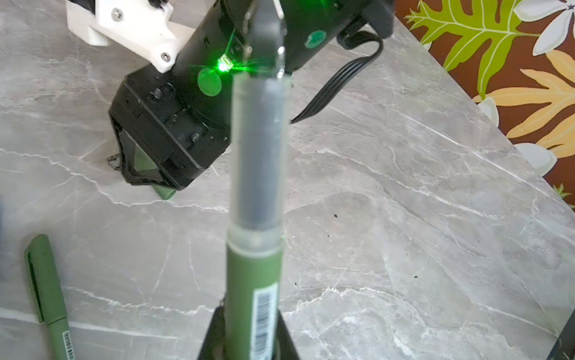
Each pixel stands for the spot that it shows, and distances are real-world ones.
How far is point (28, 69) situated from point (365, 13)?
31.9cm

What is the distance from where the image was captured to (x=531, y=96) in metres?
0.620

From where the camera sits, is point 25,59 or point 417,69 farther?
point 417,69

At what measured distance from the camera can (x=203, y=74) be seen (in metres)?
0.159

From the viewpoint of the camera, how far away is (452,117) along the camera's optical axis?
0.568 meters

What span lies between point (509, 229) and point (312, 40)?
0.463m

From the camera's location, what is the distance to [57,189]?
0.232 m

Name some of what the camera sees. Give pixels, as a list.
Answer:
- uncapped green pen (254, 175)

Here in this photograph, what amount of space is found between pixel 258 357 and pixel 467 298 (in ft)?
1.252

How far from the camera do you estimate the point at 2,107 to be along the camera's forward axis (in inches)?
9.32

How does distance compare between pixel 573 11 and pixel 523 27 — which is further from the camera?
pixel 523 27

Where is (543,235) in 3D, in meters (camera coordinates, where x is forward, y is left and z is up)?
(0.510, -0.364, -0.071)

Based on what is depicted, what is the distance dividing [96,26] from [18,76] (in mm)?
159

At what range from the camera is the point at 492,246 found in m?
0.446

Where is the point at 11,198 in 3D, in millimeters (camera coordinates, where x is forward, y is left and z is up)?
(214, 215, -14)

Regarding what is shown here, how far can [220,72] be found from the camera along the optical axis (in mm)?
154

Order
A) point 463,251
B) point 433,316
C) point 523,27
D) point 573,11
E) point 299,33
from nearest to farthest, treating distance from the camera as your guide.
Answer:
1. point 299,33
2. point 433,316
3. point 463,251
4. point 573,11
5. point 523,27

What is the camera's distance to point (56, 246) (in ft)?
0.708
